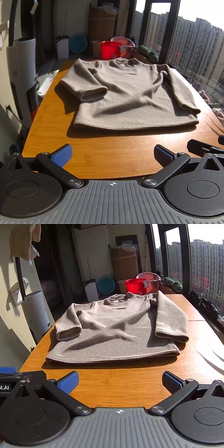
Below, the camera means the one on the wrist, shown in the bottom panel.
Depth to the red bucket at (x=136, y=287), please. Tell me briefly.
Answer:
It's roughly 1.72 m from the lens.
At what distance from the camera does the white cylinder appliance at (x=36, y=310) appear? Tell me briefly.
Answer:
About 0.61 m from the camera.
Compute the depth of the pink basin at (x=151, y=275) in camera coordinates. Tell me briefly.
Answer:
Approximately 2.11 m.
does the spot at pixel (x=56, y=242) sit closer to the lens than the spot at pixel (x=65, y=363) does
(yes/no)
Answer:
no
